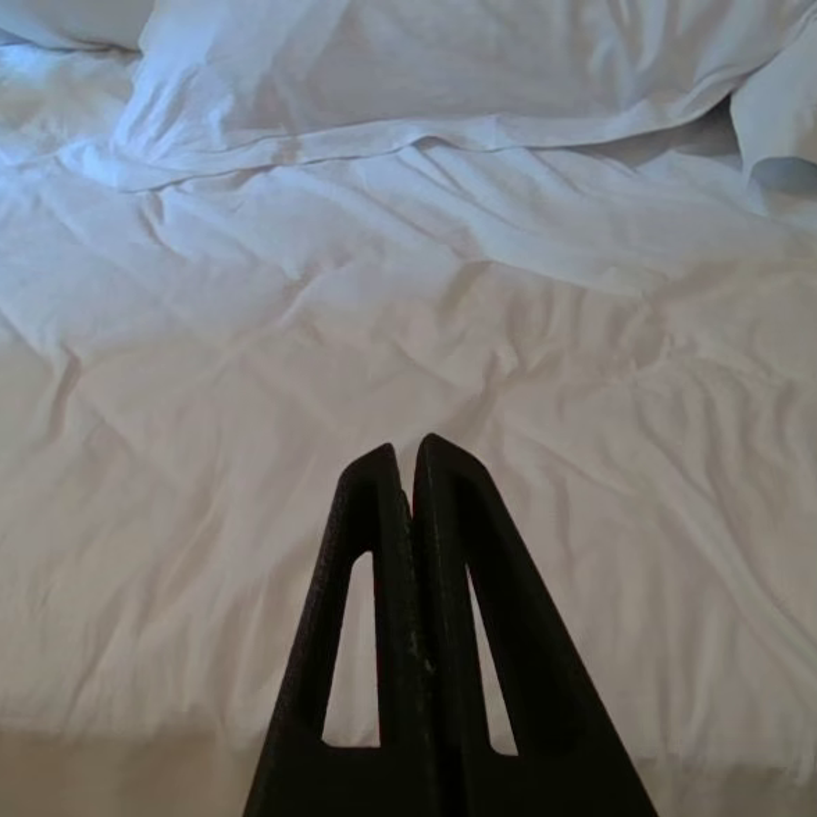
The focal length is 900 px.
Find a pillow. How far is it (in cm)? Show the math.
Location: (292, 81)
Opposite edges: (135, 93), (728, 93)
Apparent span = 728 - 135 = 593 px
Physical span: about 60.6 cm
Distance from the camera = focal length * physical span / apparent span = 900 * 60.6 / 593 = 92.0 cm
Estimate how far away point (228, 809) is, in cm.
51.2
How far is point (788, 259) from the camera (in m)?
0.759
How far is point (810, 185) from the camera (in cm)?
84.2
